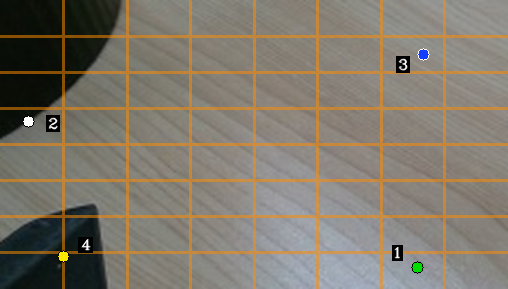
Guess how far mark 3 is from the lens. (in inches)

Roughly 9.0 inches.

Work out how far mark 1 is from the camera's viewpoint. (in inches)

That's 6.6 inches.

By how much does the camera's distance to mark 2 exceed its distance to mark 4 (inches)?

It's 6.4 inches deeper.

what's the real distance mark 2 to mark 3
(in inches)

Roughly 7.4 inches in a straight line.

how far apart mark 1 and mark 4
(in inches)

Roughly 5.1 inches in a straight line.

